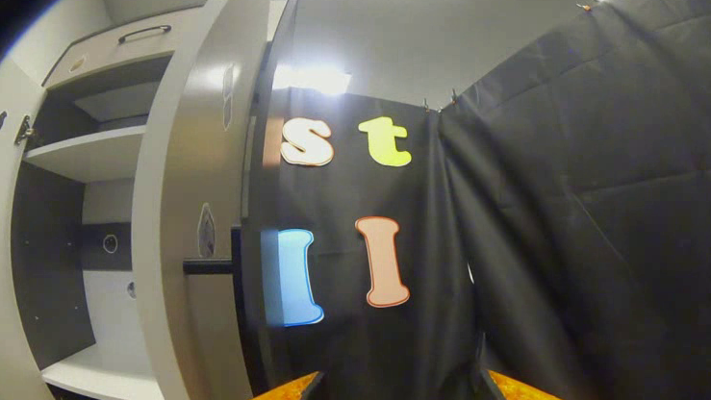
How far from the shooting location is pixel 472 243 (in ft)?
3.174

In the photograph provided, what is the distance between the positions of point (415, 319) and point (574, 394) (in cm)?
54.8

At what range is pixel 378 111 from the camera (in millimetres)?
1250

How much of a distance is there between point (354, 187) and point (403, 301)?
1.443ft

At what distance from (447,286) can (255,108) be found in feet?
2.816

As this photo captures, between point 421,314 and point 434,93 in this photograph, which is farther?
point 434,93

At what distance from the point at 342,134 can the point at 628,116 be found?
35.69 inches

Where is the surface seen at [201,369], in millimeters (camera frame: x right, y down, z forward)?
(-87, 97, 126)

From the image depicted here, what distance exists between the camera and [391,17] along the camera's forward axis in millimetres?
1641

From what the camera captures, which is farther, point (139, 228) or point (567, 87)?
point (567, 87)

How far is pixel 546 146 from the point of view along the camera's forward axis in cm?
67.7

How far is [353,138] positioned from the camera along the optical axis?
1.119 metres

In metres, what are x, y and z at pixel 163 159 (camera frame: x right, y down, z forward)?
(-0.083, -0.023, 0.113)

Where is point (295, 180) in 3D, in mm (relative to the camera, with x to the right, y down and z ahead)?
(-186, -72, 944)

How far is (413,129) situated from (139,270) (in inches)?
49.60

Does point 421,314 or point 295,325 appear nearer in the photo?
point 295,325

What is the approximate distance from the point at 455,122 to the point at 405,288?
758 mm

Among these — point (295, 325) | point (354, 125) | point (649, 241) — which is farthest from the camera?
point (354, 125)

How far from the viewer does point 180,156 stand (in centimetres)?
13.4

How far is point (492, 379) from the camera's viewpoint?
0.110 m

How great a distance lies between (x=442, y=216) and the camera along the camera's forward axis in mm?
1067

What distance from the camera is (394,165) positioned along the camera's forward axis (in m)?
1.119

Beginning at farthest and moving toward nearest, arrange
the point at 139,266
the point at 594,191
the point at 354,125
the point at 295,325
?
the point at 354,125 → the point at 295,325 → the point at 594,191 → the point at 139,266
